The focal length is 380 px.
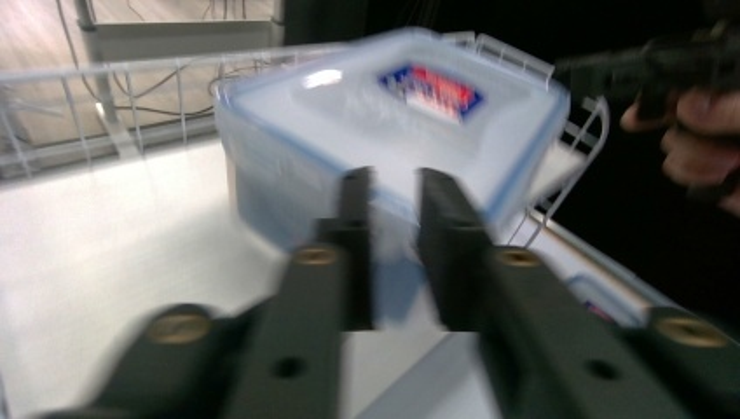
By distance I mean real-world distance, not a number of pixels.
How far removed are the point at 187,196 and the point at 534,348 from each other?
1.607ft

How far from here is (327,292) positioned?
2.60 inches

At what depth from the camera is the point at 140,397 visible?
4.9cm

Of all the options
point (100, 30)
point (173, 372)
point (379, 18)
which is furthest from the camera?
point (379, 18)

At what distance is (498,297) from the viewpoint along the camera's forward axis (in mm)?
71

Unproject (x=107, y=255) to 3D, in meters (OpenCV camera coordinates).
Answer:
(-0.269, 0.047, 0.385)

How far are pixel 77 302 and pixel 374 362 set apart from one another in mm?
277

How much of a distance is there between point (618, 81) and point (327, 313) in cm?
26.3

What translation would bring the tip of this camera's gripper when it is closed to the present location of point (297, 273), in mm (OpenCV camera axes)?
(-18, 17, -36)

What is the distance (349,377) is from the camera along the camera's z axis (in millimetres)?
340

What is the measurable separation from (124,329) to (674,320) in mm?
394

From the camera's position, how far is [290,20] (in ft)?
6.02

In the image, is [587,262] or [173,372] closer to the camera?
[173,372]

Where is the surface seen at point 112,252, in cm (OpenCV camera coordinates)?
(-26.6, 4.4, 38.9)

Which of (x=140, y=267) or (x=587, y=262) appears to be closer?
(x=140, y=267)

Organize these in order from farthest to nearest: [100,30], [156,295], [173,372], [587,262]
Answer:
[100,30] → [587,262] → [156,295] → [173,372]

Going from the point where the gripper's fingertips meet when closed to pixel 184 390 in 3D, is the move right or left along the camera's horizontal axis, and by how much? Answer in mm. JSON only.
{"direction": "left", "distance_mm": 30}

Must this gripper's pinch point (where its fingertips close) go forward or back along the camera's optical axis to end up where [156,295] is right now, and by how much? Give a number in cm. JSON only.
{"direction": "forward", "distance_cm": 25.8}

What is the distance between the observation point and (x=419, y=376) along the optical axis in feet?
1.22

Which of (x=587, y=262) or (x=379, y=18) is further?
(x=379, y=18)

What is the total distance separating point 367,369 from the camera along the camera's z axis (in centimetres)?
34.9

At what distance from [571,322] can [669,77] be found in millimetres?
252

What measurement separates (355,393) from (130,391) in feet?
1.03

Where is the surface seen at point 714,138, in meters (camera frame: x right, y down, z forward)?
(0.259, -0.053, 0.283)

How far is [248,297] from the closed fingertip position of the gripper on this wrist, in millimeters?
319

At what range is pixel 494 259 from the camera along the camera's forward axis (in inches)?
3.11

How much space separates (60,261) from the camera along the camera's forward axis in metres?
0.37
